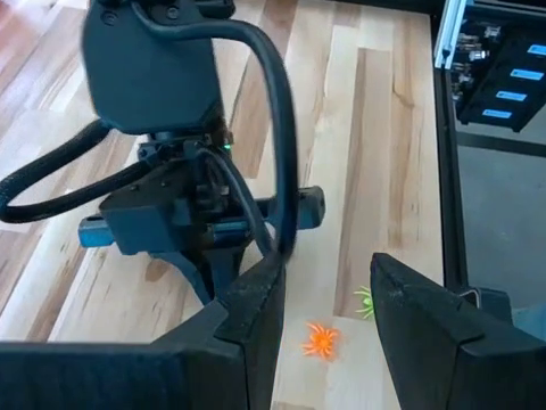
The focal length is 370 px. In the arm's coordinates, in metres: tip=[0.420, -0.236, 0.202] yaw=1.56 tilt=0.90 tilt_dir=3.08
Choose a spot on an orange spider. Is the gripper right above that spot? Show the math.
Orange spider: at (320, 346)
Going straight down, the gripper lands at: (295, 371)
Gap right in the picture: about 0.020 m
Gap up in the picture: about 0.018 m
Picture right, in the arm's axes = (cos(yaw), sin(yaw)) = (cos(1.56), sin(1.56)) = (0.011, 1.000)
Picture up, in the arm's axes = (-sin(yaw), cos(yaw)) = (-1.000, 0.011)
Move = gap right * picture right + gap up * picture up = 0.020 * (0.011, 1.000) + 0.018 * (-1.000, 0.011) = (-0.018, 0.020) m
Target = tip + move = (0.420, -0.236) + (-0.018, 0.020) = (0.402, -0.216) m
Length of the move = sqrt((-0.018)^2 + 0.020^2) = 0.027 m
Lined up (within 0.02 m)? 0.027 >= 0.02, so no
